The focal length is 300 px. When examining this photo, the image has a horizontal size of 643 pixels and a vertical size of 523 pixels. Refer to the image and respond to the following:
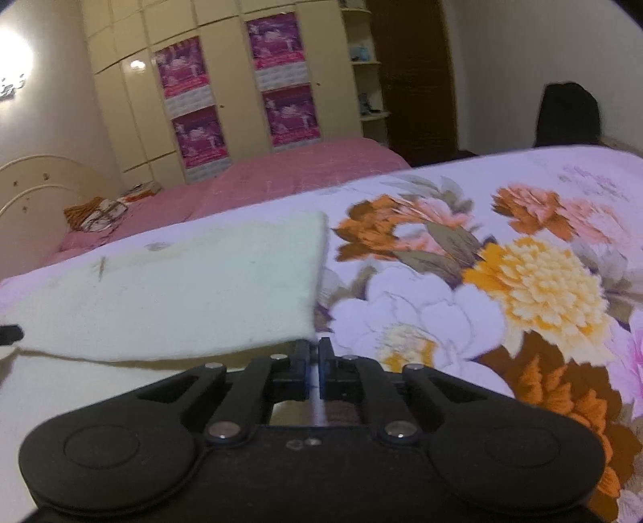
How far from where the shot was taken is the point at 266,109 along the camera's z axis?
2156mm

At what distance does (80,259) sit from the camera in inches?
15.01

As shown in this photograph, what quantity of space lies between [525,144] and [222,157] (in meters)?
2.597

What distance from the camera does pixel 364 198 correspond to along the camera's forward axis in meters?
0.329

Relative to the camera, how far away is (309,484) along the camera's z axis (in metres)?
0.044

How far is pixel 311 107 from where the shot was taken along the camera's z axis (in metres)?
2.189

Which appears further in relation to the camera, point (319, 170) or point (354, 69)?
point (354, 69)

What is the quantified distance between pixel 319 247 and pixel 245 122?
2.375 m

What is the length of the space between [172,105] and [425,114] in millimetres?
2390

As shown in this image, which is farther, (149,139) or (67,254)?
(149,139)

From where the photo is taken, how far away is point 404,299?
0.191 metres

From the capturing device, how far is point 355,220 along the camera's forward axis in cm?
29.3

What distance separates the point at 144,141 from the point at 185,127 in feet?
1.351

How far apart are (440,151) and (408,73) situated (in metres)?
0.913

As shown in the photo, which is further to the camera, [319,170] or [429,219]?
[319,170]

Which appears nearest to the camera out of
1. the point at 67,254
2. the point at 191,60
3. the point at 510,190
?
the point at 510,190

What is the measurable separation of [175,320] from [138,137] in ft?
8.735

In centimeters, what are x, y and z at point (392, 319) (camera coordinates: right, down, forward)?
(4.9, 2.7, 18.0)

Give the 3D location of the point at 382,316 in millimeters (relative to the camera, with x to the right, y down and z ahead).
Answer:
(43, 26, 184)

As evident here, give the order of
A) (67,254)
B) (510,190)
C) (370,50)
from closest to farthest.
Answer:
(510,190) → (67,254) → (370,50)

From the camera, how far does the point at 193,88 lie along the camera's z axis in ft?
6.404

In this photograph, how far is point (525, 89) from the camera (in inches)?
62.67

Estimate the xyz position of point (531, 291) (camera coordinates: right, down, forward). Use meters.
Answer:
(0.150, 0.011, 0.166)
